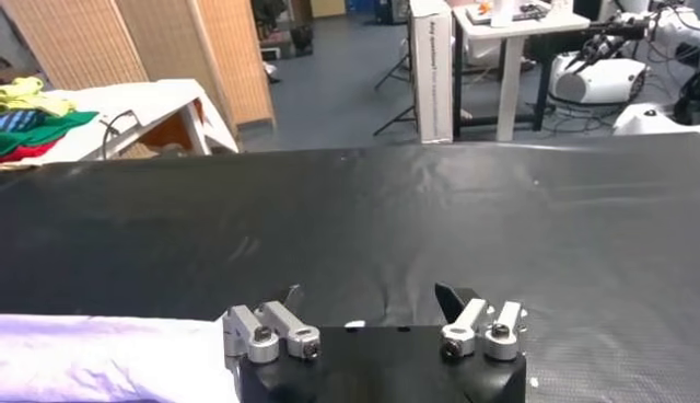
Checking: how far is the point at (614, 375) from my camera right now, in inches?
Roughly 10.4 in.
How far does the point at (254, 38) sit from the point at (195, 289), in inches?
Roughly 96.8 in.
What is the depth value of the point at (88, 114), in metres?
Roughly 0.962 m.
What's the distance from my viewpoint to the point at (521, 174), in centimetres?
Roughly 48.8 cm.
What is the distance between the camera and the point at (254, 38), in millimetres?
Roughly 2458 mm.
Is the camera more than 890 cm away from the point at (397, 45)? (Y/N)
N.
